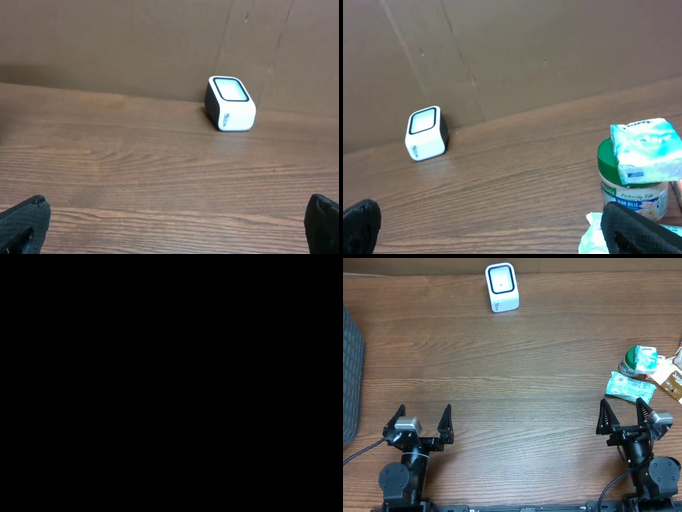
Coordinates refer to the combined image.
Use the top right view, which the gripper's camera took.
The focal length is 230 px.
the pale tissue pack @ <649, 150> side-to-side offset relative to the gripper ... right by 13.5 centimeters
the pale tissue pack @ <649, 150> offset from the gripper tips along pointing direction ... 10.2 centimeters
